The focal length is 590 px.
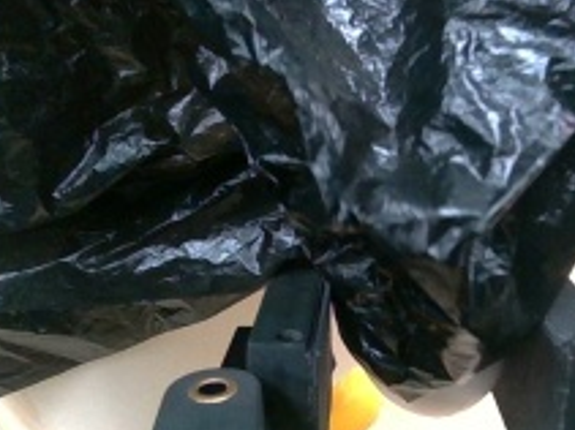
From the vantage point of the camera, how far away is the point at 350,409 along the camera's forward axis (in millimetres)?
253

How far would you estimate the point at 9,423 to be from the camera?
11.27 inches

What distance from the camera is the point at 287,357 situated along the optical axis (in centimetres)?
7.7

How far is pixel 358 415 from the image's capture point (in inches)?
10.11

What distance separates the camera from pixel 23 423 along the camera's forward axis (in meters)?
0.285
